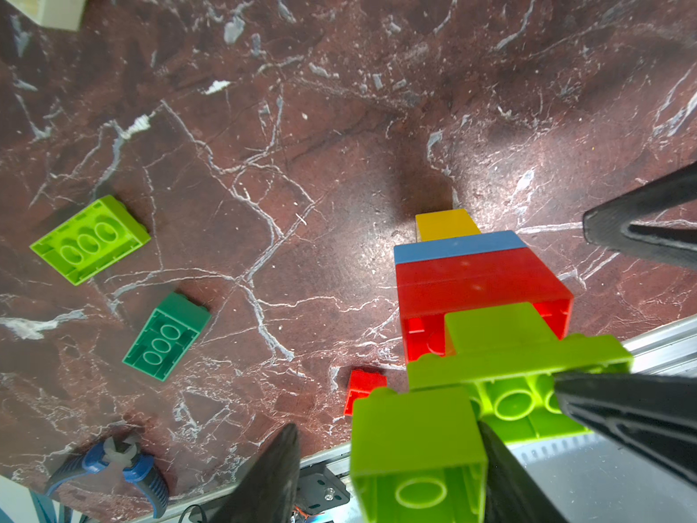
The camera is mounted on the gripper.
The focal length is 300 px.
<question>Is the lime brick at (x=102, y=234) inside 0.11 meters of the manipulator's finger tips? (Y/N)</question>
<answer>N</answer>
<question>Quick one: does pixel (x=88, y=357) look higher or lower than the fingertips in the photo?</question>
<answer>higher</answer>
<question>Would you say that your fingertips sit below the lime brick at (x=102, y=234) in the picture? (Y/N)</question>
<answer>Y</answer>
